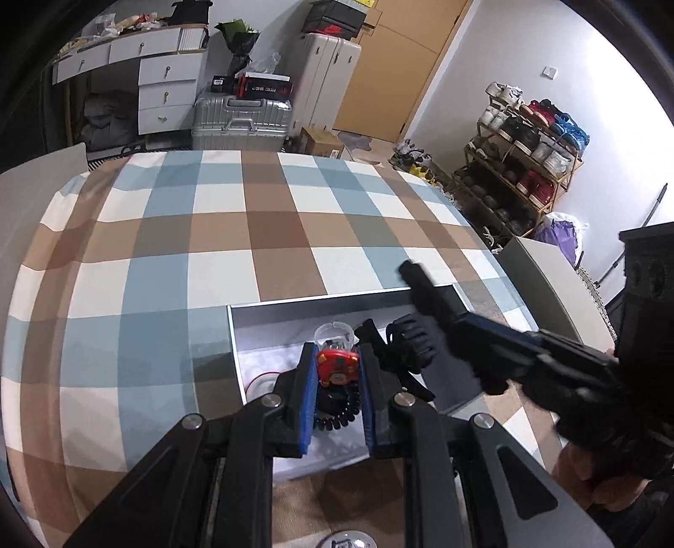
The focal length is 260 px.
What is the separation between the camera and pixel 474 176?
4.601 feet

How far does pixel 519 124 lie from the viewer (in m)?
0.927

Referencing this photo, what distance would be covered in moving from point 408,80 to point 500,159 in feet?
3.665

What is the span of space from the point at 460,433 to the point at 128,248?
0.295 metres

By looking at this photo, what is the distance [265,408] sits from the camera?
0.074 metres

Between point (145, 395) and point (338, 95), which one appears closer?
point (145, 395)

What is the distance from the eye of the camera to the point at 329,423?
157 millimetres

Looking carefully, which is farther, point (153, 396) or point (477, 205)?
point (477, 205)

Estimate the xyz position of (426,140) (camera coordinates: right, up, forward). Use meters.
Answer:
(0.794, 1.310, 1.934)

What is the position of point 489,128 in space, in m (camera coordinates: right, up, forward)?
(0.892, 0.937, 1.114)

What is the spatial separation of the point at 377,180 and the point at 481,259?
0.234 m

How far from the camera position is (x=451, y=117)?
1.645 m

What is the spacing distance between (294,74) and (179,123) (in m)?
0.699

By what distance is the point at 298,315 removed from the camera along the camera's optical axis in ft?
0.545

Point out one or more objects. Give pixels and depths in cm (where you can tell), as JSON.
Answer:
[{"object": "clear band", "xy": [349, 335]}, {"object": "open grey box", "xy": [294, 304], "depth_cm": 15.4}, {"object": "round clear-lidded case", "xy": [263, 386]}, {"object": "black beaded bracelet", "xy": [337, 415]}]

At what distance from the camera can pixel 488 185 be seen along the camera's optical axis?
1.335 m

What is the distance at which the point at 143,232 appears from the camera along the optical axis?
0.704ft

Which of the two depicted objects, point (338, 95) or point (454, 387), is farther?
point (338, 95)
